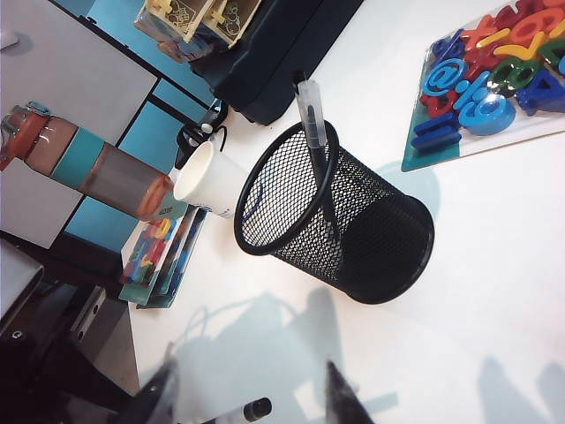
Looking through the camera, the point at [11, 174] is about 213.2 centimeters away.
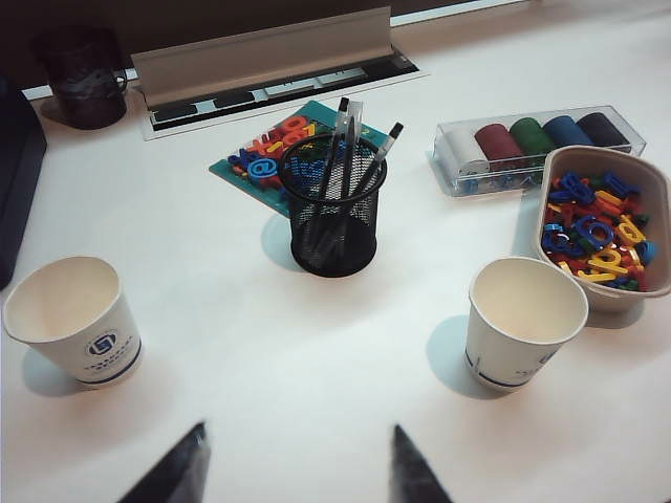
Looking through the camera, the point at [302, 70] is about 69.5 centimeters away.
